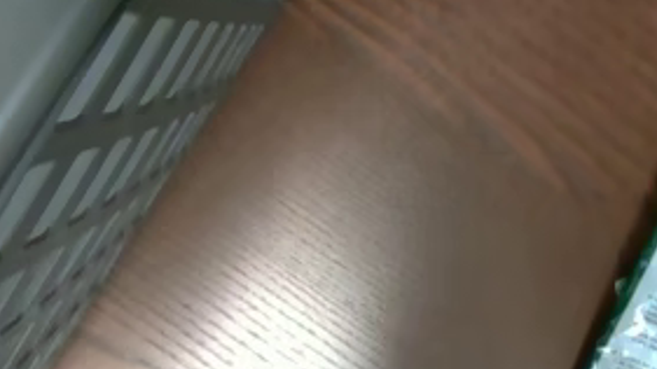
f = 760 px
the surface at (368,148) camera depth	37 cm
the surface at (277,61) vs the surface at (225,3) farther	the surface at (277,61)
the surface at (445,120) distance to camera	36 cm
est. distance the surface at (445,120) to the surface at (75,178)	19 cm
